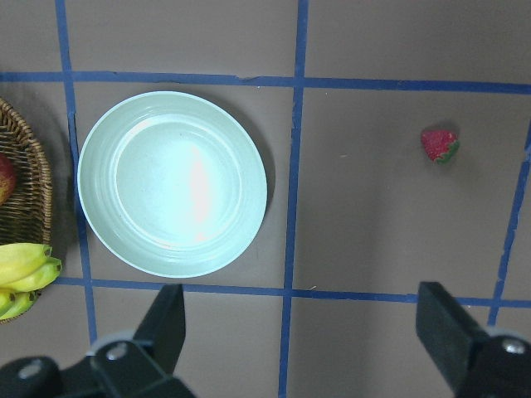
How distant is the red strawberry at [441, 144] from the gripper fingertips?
It measures 0.27 metres.

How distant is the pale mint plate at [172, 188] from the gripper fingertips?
It measures 0.29 metres.

